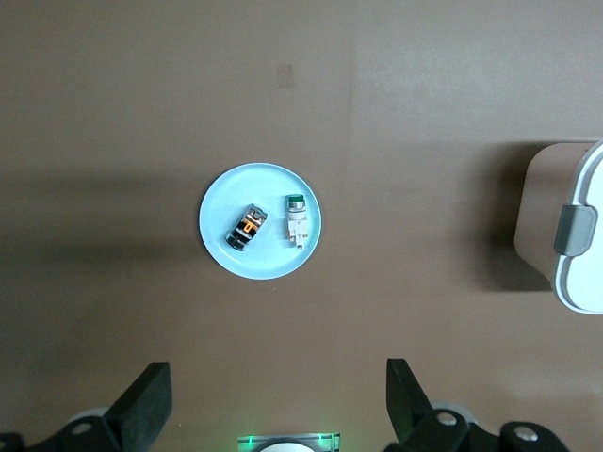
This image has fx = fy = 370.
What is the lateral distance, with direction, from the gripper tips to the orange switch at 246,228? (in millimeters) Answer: 76 millimeters left
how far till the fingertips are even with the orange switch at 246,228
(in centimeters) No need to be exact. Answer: approximately 38 centimeters
